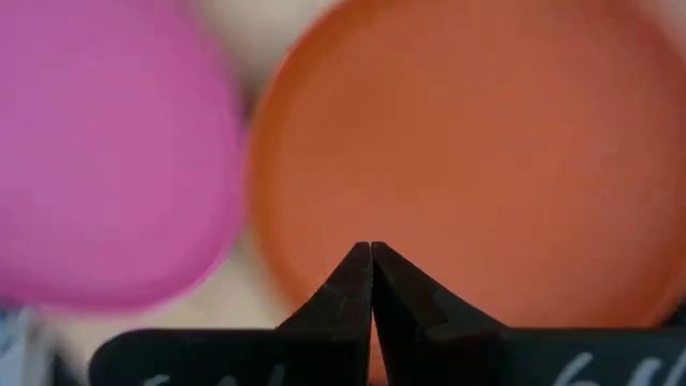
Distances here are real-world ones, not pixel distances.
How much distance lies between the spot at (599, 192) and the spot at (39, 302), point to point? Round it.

Roughly 33 cm in a straight line.

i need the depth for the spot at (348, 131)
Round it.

Maybe 17 cm.

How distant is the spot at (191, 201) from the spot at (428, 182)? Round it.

Roughly 13 cm in a straight line.

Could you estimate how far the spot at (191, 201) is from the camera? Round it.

About 19 cm.

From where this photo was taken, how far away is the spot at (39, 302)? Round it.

About 21 cm from the camera.

